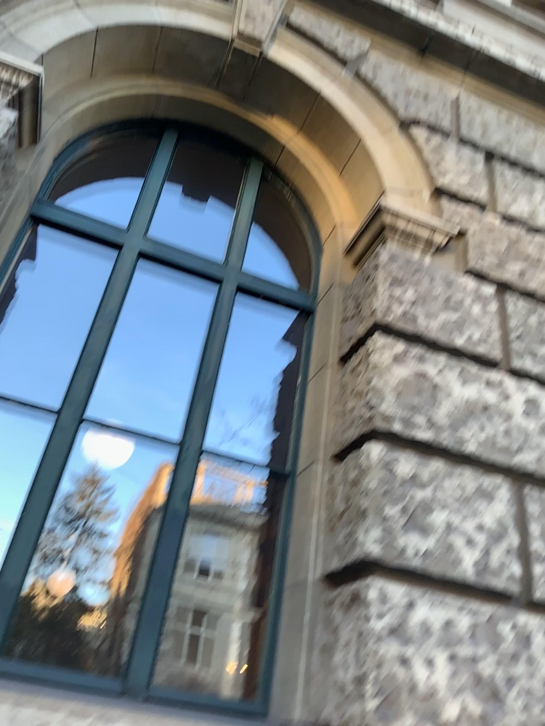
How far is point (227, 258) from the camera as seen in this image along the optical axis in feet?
11.0

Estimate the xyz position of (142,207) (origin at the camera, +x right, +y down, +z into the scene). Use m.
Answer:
(-0.71, -0.81, 3.31)

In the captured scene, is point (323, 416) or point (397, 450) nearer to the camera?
point (397, 450)

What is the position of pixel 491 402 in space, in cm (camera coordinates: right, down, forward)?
(93, 20, 257)

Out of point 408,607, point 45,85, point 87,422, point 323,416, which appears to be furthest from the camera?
point 45,85

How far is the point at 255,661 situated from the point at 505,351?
1.70 m

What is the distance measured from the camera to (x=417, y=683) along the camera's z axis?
189 centimetres

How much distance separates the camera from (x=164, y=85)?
11.4 ft

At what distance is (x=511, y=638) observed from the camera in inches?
82.7

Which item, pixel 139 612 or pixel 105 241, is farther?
pixel 105 241

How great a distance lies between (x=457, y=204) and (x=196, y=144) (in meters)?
1.64

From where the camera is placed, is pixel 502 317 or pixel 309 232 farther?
pixel 309 232

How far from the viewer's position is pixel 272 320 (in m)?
3.37

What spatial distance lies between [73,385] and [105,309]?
17.4 inches

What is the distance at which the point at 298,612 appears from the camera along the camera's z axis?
2.36 m

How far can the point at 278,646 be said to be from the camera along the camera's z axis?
7.84 ft

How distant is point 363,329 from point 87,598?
5.22 feet

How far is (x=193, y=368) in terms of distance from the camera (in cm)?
299

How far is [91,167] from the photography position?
4.22 m

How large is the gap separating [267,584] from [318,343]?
3.93 ft

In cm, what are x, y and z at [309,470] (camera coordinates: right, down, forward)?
(17, 50, 263)

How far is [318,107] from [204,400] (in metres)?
1.87

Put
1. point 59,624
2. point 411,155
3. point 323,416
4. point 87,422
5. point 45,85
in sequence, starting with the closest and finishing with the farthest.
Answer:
point 59,624
point 87,422
point 323,416
point 45,85
point 411,155
